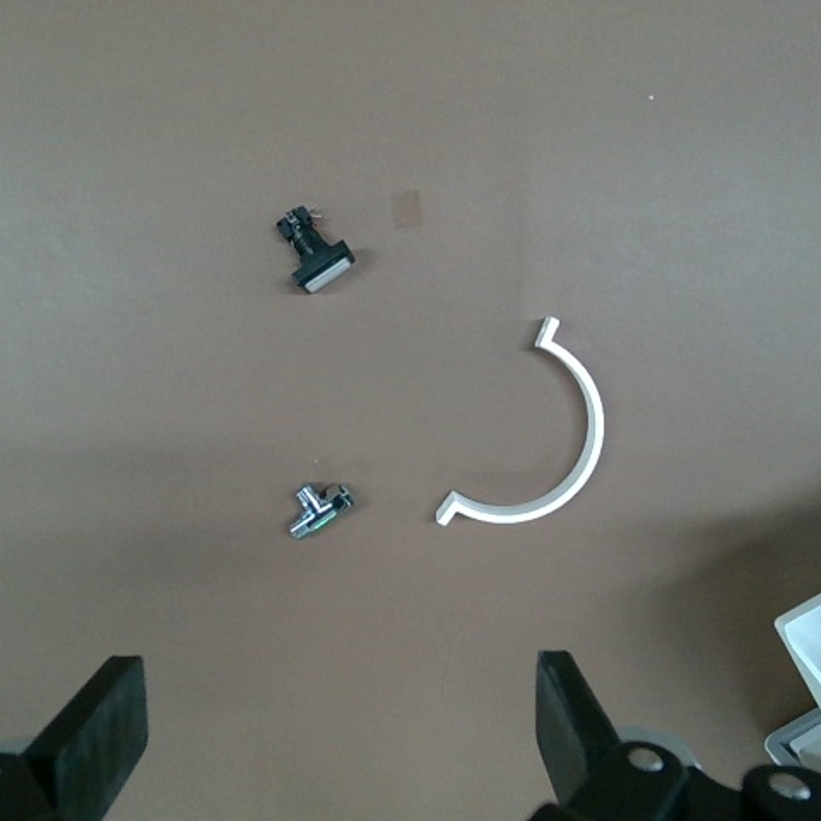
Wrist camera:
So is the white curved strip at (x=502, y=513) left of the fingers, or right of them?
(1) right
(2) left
1
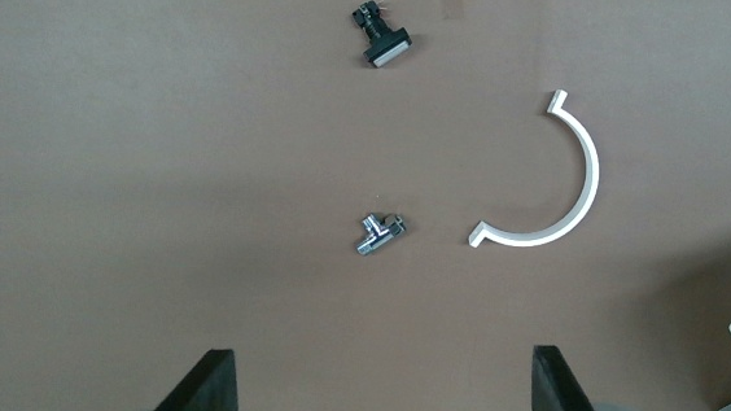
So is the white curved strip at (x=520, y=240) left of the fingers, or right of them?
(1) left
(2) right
2
